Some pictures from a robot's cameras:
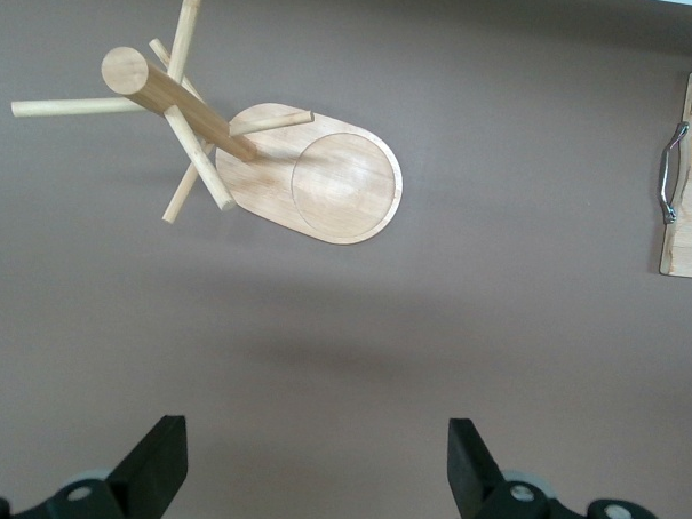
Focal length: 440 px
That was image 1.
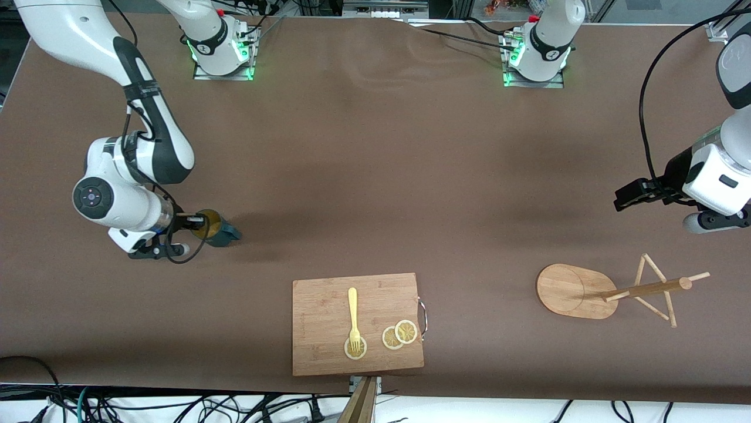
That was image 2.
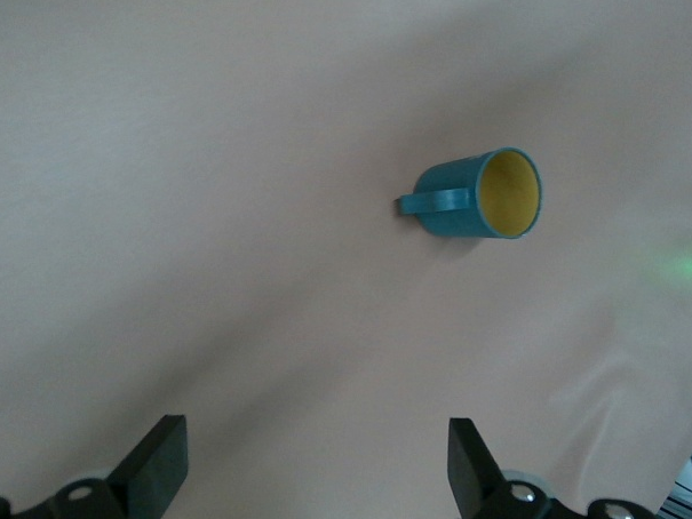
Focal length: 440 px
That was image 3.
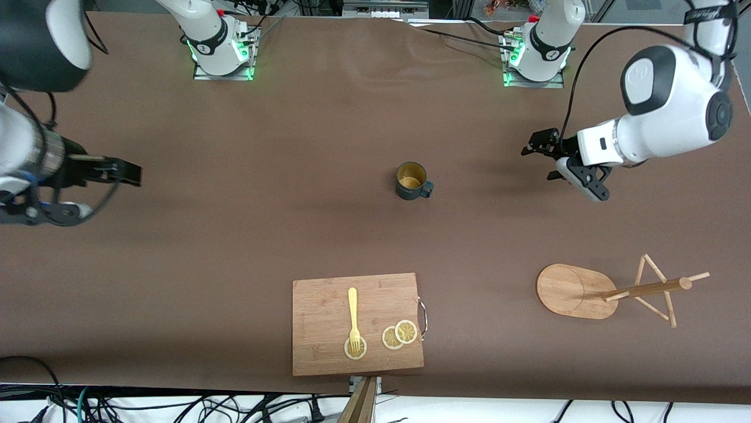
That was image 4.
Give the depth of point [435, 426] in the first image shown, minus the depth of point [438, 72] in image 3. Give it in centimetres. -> 8.5 centimeters
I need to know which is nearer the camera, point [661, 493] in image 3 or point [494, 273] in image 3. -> Point [494, 273] in image 3
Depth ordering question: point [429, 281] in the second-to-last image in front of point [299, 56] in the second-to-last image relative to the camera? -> No
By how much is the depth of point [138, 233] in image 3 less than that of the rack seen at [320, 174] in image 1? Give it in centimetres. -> 17.3 centimeters
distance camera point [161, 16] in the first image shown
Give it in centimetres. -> 49.6 centimeters
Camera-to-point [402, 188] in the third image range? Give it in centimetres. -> 44.4 centimeters
